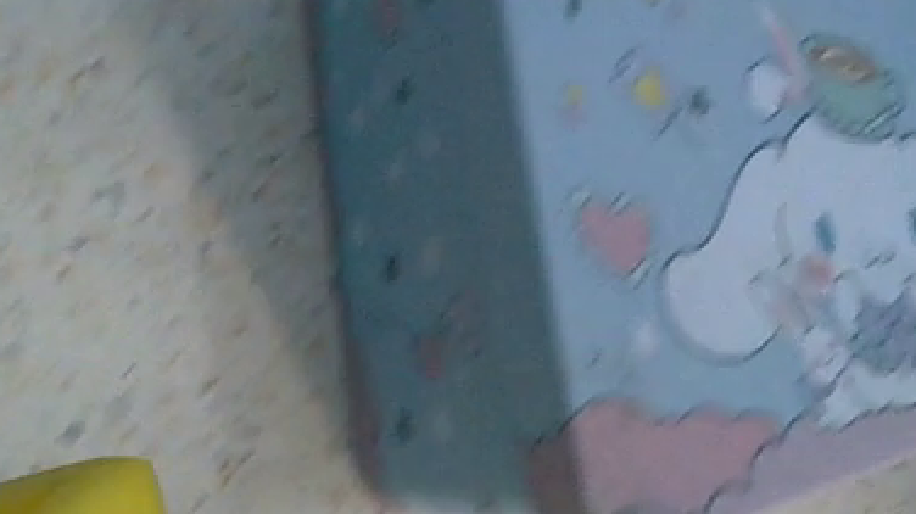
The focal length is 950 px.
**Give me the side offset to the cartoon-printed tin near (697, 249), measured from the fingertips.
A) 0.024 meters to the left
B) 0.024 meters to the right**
B

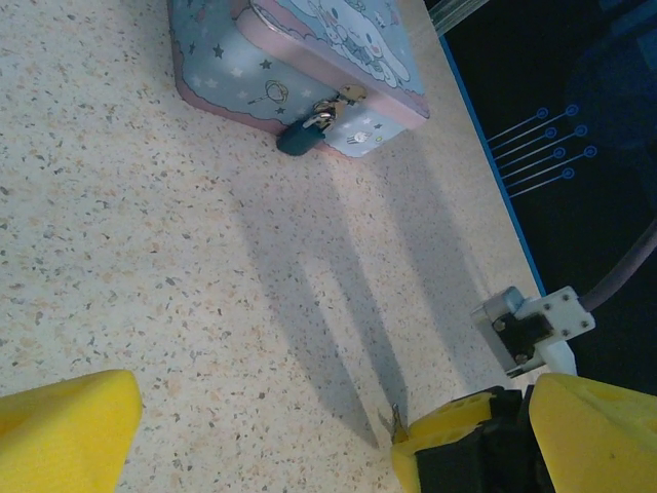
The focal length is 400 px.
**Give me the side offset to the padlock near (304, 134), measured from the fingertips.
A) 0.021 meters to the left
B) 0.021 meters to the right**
A

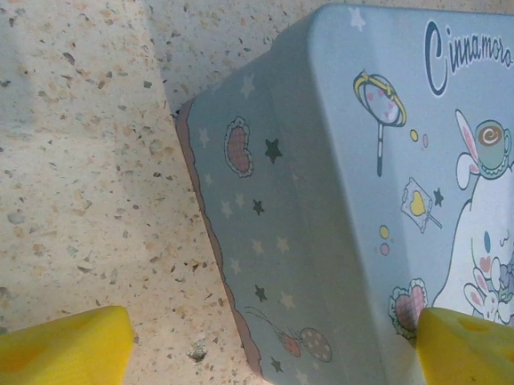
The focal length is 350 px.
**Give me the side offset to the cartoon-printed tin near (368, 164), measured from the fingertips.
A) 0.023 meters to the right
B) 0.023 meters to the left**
A

